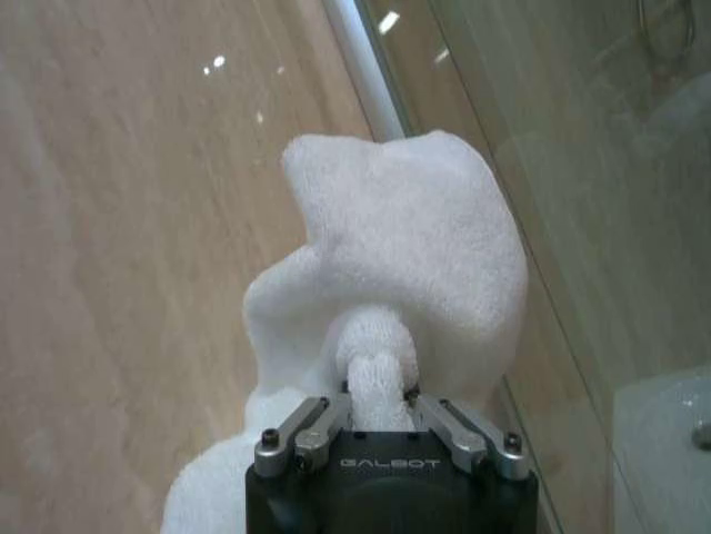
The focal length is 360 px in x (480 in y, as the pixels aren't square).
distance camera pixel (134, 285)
228 mm
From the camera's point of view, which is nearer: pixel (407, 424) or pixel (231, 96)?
pixel (407, 424)
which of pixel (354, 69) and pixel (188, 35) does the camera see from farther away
pixel (354, 69)
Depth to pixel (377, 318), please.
186 mm
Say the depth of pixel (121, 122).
251 mm
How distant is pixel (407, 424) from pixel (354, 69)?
419 mm
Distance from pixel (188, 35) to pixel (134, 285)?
182 mm
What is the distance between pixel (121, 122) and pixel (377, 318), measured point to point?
209 mm
